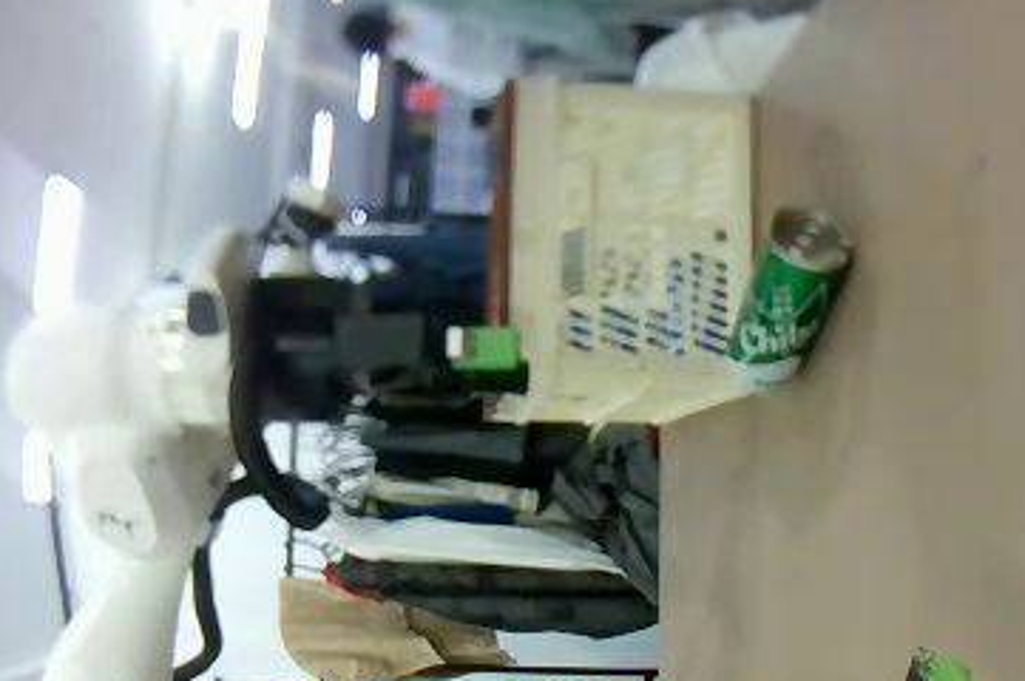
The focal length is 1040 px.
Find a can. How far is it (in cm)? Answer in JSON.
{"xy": [804, 265], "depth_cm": 60.9}
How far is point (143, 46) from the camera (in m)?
3.617
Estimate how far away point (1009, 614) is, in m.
0.413
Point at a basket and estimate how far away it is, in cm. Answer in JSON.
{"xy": [628, 180], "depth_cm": 81.0}
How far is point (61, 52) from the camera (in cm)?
303.1
